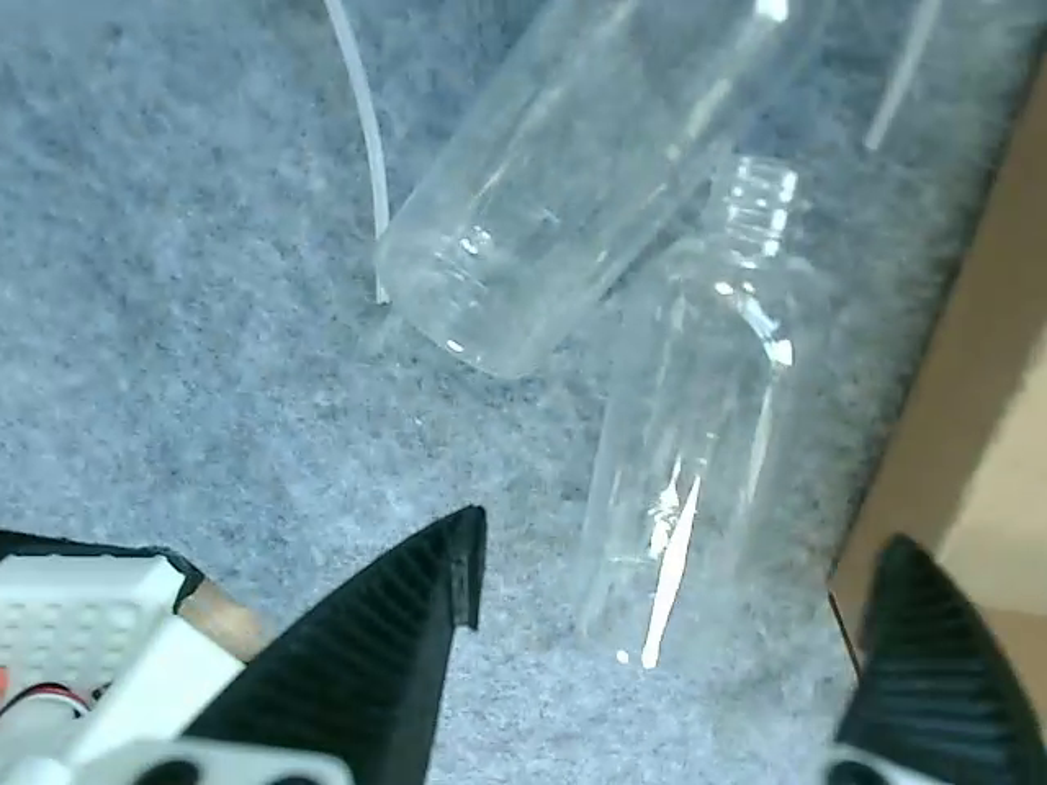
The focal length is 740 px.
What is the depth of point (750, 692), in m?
0.221
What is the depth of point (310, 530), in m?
0.203
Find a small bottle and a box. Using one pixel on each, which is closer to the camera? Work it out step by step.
Small bottle: pixel (717, 336), depth: about 17.5 cm
Box: pixel (961, 481), depth: about 14.7 cm
Depths: 14.7 < 17.5
Closer: box
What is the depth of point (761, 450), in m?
0.187
